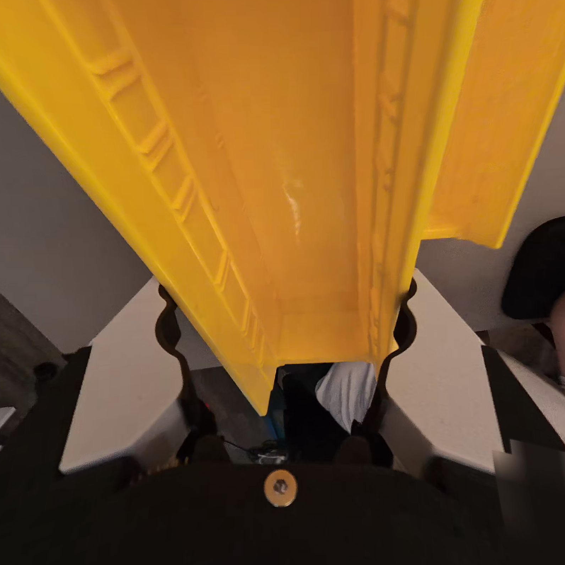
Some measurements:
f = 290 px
Q: How far from the camera would you say point column 158, row 384 is? Give it in millimeters.
A: 74 mm.
Q: Does point column 477, row 290 or point column 45, row 349 sit farther from the camera?
A: Point column 45, row 349.
Q: what's the real distance point column 477, row 290 to point column 158, row 384
Give it in millimeters.
A: 528 mm.
Q: In this picture, how far from the camera is point column 87, row 264? Give it in millimeters.
A: 463 mm.
Q: Tell me if point column 466, row 316 is farther away than point column 376, row 210.
A: Yes.
Q: what is distance of point column 375, row 95 to the camera
Give it in millimeters.
A: 119 mm.
Q: In the actual world, point column 87, row 264 is how far from point column 45, row 349? Give it in millimeters.
A: 1693 mm.
Q: how far is point column 466, row 316 from point column 375, row 95 in real life
Give it in millimeters.
A: 496 mm.
